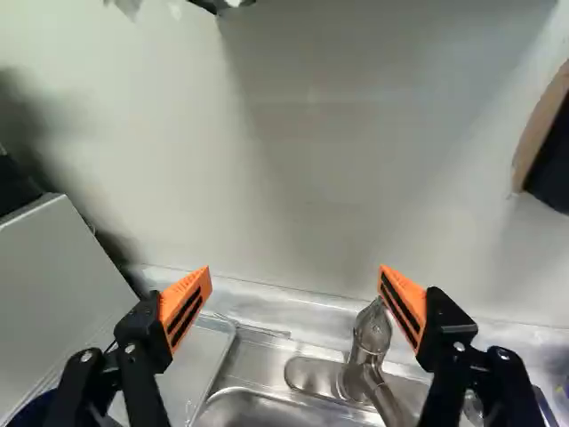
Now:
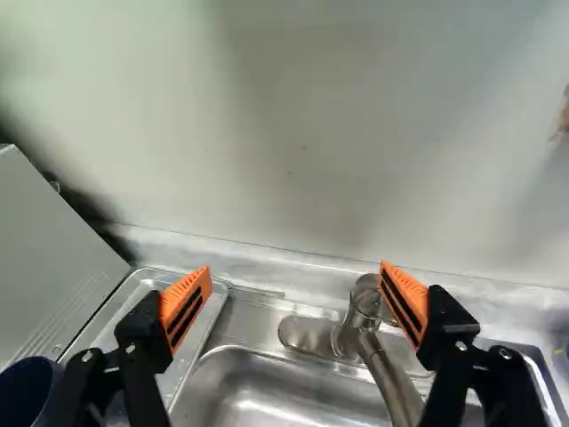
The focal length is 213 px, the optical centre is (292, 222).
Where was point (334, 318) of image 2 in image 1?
[339, 359]
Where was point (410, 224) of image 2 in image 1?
[403, 265]
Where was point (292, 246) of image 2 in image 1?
[298, 286]
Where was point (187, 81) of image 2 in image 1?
[220, 152]
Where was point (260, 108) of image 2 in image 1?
[275, 172]
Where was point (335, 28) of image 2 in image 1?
[333, 123]
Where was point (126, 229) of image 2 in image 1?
[146, 269]
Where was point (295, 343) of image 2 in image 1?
[301, 385]
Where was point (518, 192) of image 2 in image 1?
[491, 238]
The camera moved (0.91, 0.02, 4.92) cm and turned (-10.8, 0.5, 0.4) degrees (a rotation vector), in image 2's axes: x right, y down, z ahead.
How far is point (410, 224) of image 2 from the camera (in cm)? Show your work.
Match in image 1: (403, 265)
Lens distortion: small
Corrected for the turn = (403, 265) rotated by (10.8, -0.5, -0.4) degrees = (399, 223)
Parallax in x = 399 − 410 = -11 px
Pixels from centre = 399 − 292 = 107 px
Depth = (focal length × move right − pixels from centre × move ahead) / parallax = (213 × 0.91 − 107 × 4.92) / (-11) = (193.83 − 526.44) / (-11) = -332.61 / (-11) = 30.2 cm
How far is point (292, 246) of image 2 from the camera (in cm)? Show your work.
Match in image 1: (298, 286)
Lens distortion: small
Corrected for the turn = (298, 286) rotated by (10.8, -0.5, -0.4) degrees = (296, 244)
Parallax in x = 296 − 292 = 4 px, too small to triangulate
Depth by eye ≈ 39.7 cm
